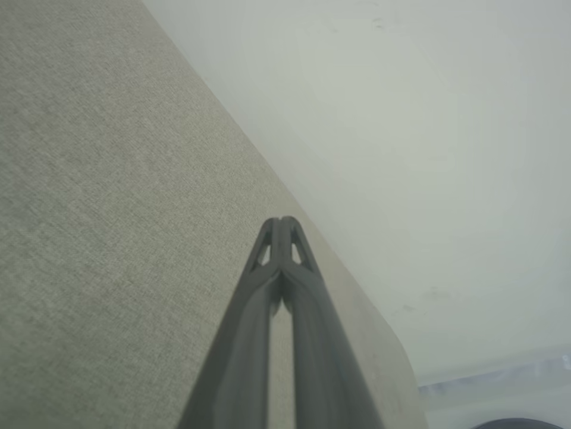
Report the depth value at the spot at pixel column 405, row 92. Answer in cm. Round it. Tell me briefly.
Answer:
Roughly 55 centimeters from the viewpoint.
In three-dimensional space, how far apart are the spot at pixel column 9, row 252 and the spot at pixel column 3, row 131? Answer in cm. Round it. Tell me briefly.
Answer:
It's about 7 centimeters.
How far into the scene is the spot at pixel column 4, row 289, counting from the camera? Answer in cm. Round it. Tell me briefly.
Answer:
About 13 centimeters.
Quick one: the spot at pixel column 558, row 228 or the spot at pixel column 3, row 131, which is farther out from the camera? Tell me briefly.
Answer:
The spot at pixel column 558, row 228, by depth.
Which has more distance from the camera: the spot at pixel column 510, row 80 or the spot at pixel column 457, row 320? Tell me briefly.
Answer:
the spot at pixel column 457, row 320
